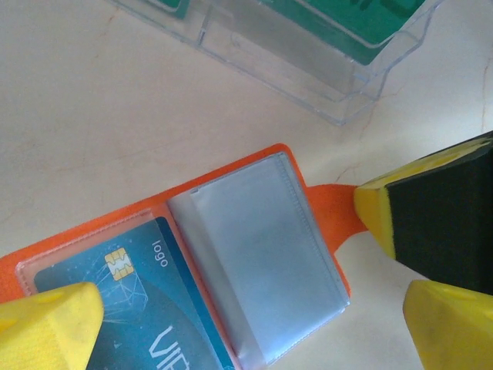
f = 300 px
Based on the wrist camera, what up or down move of the end effector aligns it with the teal credit card seen at [158, 327]?

down 38 millimeters

how far in front of the tool tip is the teal credit card seen at [158, 327], along the approach

20 millimeters

how far sideways is the teal credit card seen at [158, 327] from the tool tip

left 39 millimeters

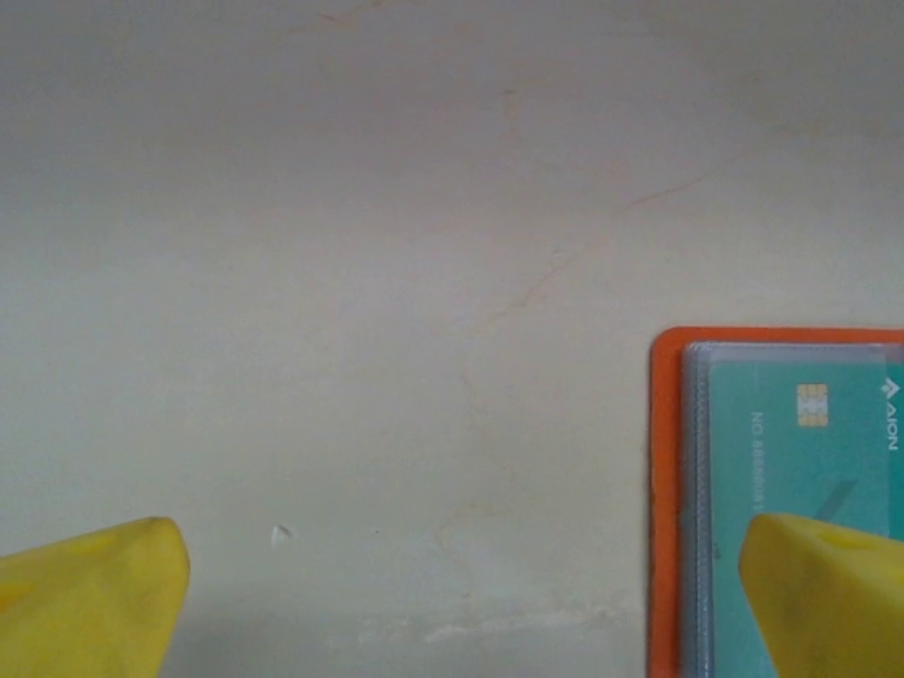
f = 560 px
how far in front of the tool tip is the teal credit card, along the approach

50 millimeters

how far sideways is the teal credit card from the tool tip

right 91 millimeters

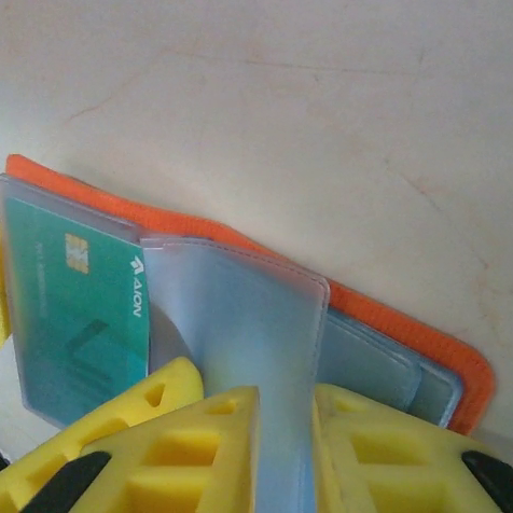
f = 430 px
how far in front of the tool tip is the teal credit card, along the approach

38 millimeters

how far sideways is the teal credit card from the tool tip

left 60 millimeters

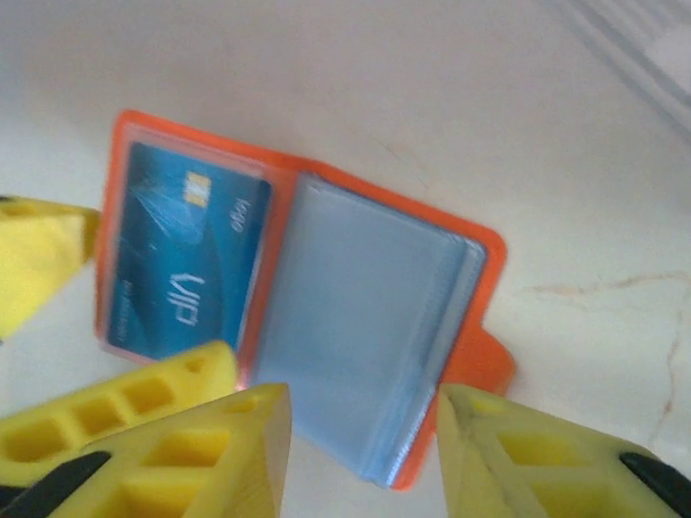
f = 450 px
how far in front of the tool tip is the credit card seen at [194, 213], along the approach

80 millimeters

how far sideways is the card holder seen at [358, 304] from the tool tip

left 2 millimeters

